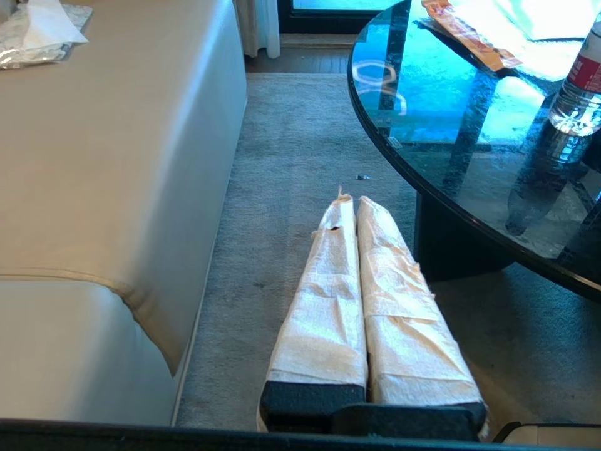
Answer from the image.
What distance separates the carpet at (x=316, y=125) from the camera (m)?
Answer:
1.286m
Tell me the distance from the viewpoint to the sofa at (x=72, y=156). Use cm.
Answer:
50.7cm
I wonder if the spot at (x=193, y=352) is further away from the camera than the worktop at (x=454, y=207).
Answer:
yep
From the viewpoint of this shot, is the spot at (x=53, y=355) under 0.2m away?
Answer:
nope
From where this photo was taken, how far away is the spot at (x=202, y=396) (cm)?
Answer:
73.8cm
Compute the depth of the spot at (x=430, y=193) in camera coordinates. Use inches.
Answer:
17.7in
